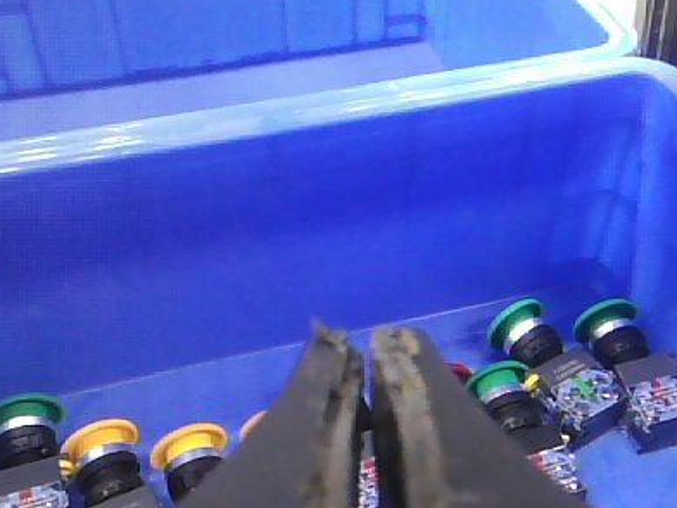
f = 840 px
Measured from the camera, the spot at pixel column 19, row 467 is 42.1 centimeters away.
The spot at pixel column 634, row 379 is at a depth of 45.0 centimeters.
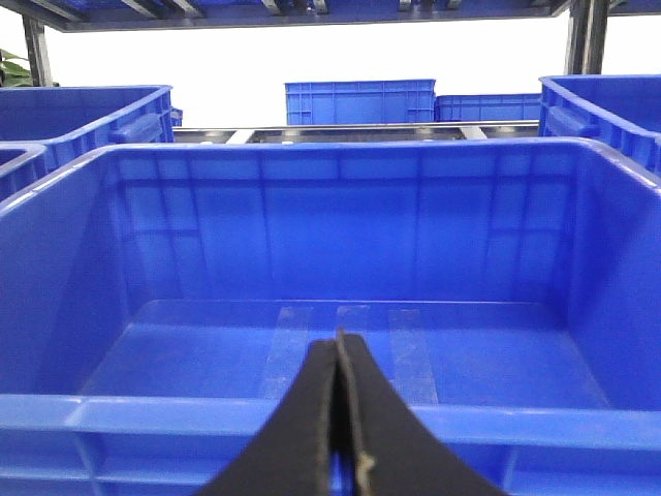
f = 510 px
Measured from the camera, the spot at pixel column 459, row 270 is 48.0 centimeters away.
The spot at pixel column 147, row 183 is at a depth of 46.3 centimeters.
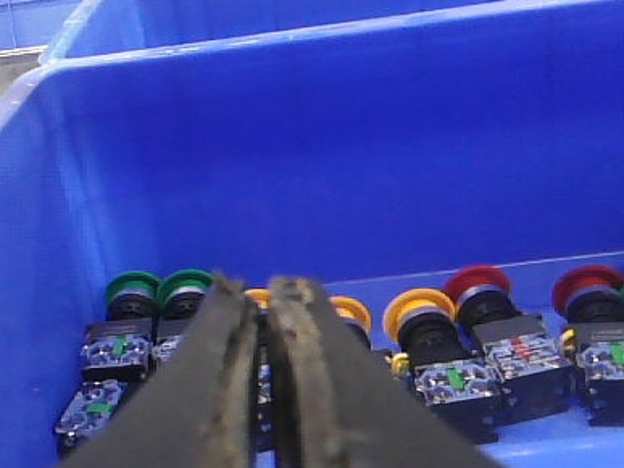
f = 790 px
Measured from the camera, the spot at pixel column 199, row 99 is 43.0 centimeters away.
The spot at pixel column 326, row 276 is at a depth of 49.1 centimeters.
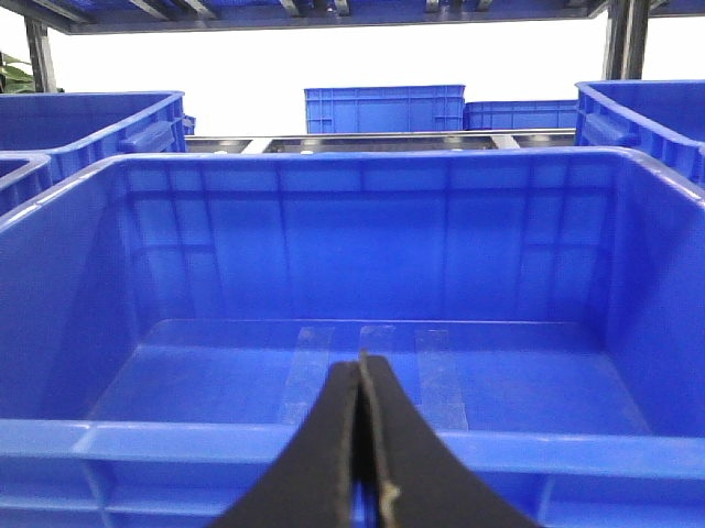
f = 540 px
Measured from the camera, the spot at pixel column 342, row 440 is 8.1 centimeters away.
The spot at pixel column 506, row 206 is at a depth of 44.7 centimeters.
